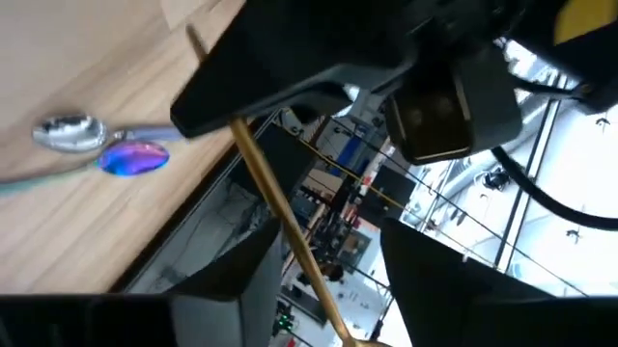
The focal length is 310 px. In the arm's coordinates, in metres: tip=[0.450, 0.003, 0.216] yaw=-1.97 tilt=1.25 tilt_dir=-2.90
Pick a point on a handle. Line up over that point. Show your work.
Handle: at (275, 207)
Going straight down, the gripper lands at: (274, 194)
Error right in the picture: about -0.004 m
Error up in the picture: about -0.002 m
Picture right, in the arm's axes = (cos(yaw), sin(yaw)) = (cos(-1.97), sin(-1.97)) = (-0.389, -0.921)
Picture up, in the arm's axes = (-sin(yaw), cos(yaw)) = (0.921, -0.389)
Move = error right * picture right + error up * picture up = -0.004 * (-0.389, -0.921) + (-0.002) * (0.921, -0.389) = (0.000, 0.004) m
Target = tip + move = (0.450, 0.003) + (0.000, 0.004) = (0.450, 0.007) m
Distance to move = sqrt(0.000^2 + 0.004^2) = 0.004 m
Lined up to begin with (within 0.02 m)? 0.004 < 0.02, so yes
